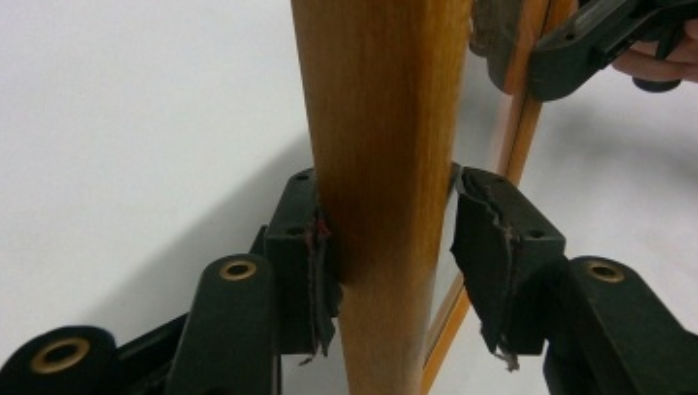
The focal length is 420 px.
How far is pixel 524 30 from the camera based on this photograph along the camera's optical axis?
0.11 m

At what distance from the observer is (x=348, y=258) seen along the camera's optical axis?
8.6cm

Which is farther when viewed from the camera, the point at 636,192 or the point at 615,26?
the point at 636,192

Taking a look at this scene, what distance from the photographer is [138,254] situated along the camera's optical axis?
188mm

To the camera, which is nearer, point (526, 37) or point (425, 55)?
point (425, 55)

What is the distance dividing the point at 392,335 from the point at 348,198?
0.122 ft

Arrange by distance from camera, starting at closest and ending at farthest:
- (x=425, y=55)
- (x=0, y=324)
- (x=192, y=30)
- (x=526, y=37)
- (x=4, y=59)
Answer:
(x=425, y=55) < (x=526, y=37) < (x=0, y=324) < (x=4, y=59) < (x=192, y=30)

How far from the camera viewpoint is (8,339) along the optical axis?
15.9cm

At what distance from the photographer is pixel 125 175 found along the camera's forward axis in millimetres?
213

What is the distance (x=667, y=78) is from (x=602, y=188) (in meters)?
0.07

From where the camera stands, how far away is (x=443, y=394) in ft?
0.55

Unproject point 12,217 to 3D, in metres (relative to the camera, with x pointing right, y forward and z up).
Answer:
(-0.151, 0.190, -0.009)

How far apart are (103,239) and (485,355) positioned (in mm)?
176

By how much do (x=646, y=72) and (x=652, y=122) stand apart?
12.7cm

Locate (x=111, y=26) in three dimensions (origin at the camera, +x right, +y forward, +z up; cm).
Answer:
(-16.3, 28.9, 11.8)

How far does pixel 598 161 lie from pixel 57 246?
0.31m

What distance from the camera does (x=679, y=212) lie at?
0.26 m

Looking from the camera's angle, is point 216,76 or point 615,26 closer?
point 615,26

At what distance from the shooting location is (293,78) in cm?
28.2

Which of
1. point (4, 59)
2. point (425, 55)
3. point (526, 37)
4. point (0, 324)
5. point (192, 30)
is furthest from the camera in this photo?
point (192, 30)

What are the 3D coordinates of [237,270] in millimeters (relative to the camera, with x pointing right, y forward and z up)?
(-19, 73, -12)

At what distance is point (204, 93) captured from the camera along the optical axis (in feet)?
0.85

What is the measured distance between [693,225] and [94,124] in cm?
35.2
